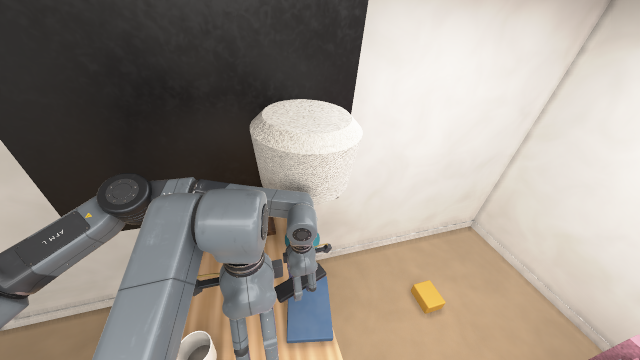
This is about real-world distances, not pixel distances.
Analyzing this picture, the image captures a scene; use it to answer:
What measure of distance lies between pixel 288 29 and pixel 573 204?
258.7 cm

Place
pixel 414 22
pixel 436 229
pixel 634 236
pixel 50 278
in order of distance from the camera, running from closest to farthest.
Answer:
pixel 50 278 < pixel 414 22 < pixel 634 236 < pixel 436 229

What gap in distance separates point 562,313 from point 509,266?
1.639ft

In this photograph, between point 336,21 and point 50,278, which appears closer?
point 50,278

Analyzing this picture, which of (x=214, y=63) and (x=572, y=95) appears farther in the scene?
(x=572, y=95)

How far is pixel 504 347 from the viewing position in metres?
1.890

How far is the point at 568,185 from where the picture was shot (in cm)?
200.8

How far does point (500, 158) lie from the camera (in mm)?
2357

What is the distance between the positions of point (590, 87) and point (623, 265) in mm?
1328

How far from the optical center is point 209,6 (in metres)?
0.723

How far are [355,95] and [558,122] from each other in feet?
6.045

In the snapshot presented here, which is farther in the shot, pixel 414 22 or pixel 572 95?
pixel 572 95

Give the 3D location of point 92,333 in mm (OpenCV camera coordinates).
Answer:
(-1663, 1122, 1769)

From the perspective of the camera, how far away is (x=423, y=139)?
190.4cm

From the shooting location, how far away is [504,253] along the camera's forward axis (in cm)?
258.5

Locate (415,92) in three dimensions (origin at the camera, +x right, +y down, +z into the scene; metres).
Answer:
(0.643, -0.589, 1.630)

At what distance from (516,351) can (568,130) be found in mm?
1802

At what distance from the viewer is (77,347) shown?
1695 mm

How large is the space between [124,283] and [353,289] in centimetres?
219.3

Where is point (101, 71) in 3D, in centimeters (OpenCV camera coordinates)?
(-66.5, -33.0, 73.6)

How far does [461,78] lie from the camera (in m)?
1.674

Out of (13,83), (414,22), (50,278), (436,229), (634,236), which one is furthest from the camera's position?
(436,229)

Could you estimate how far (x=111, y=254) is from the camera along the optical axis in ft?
5.457
